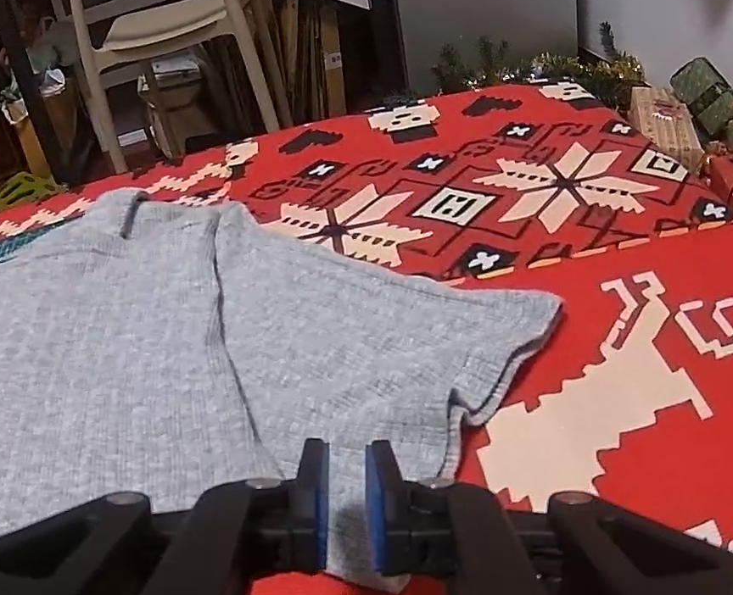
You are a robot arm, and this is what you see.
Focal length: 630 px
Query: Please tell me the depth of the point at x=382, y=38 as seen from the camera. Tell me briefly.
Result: The depth of the point at x=382, y=38 is 1510 millimeters.
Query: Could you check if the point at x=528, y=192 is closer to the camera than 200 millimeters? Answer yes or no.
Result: No.
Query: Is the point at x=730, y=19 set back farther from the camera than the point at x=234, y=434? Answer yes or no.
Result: Yes.
